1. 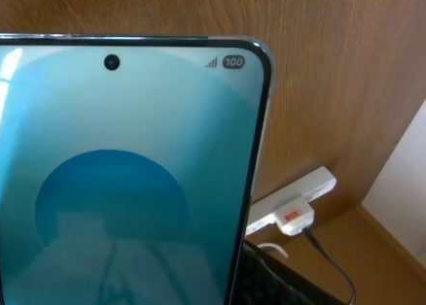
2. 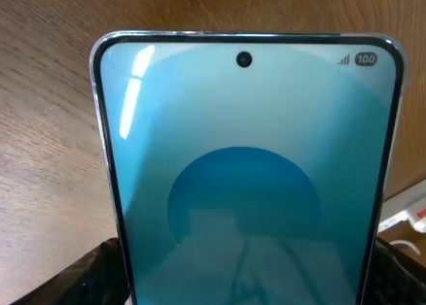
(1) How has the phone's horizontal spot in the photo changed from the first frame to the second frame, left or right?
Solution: Right
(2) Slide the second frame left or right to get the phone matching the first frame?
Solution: Left
